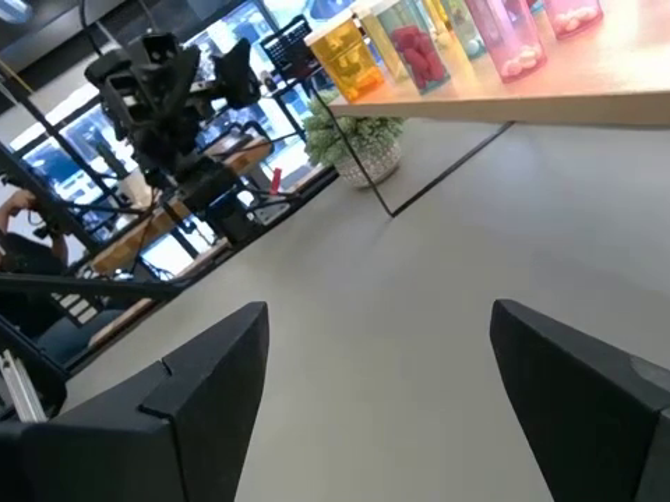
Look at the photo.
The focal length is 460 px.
right of the claw: the pink bottle at (504,20)? Yes.
Please estimate the fingertips' distance from the white cap at (324,32). Reply in plain English. 0.337 meters, roughly.
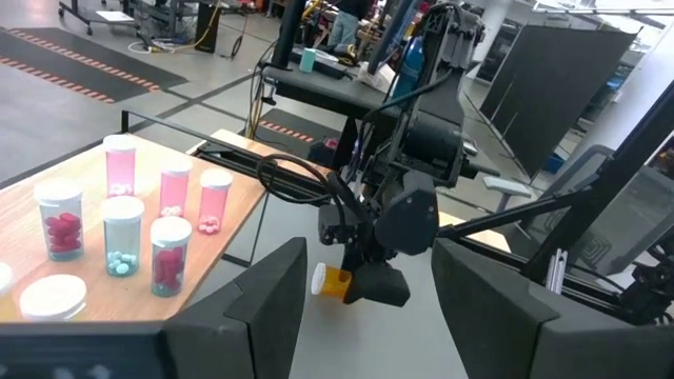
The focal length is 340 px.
right of the claw: the white cap at (216,178)? No.
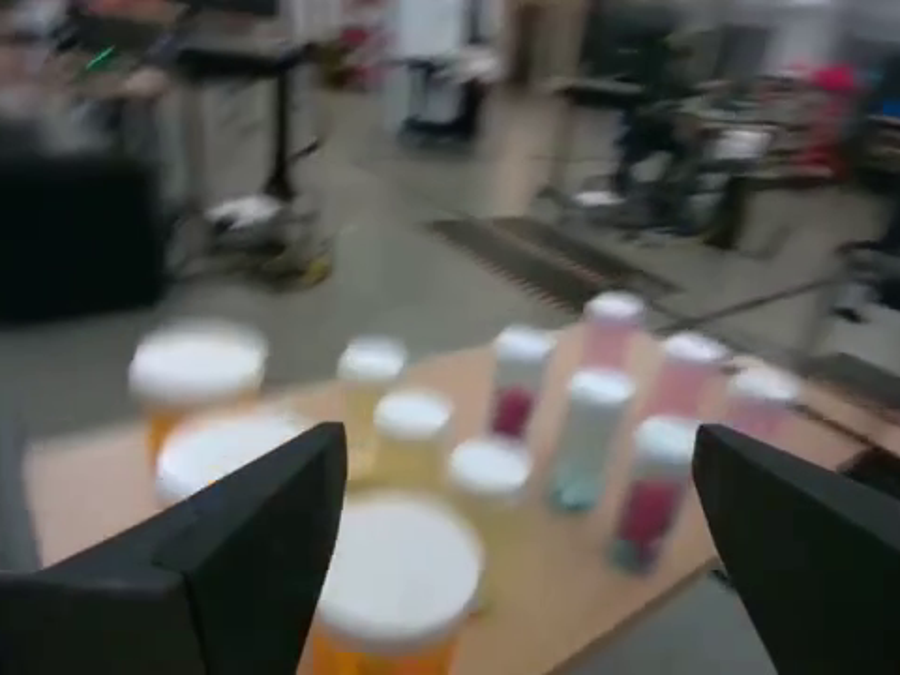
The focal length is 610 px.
right of the claw: the white cap at (197,362)? No.
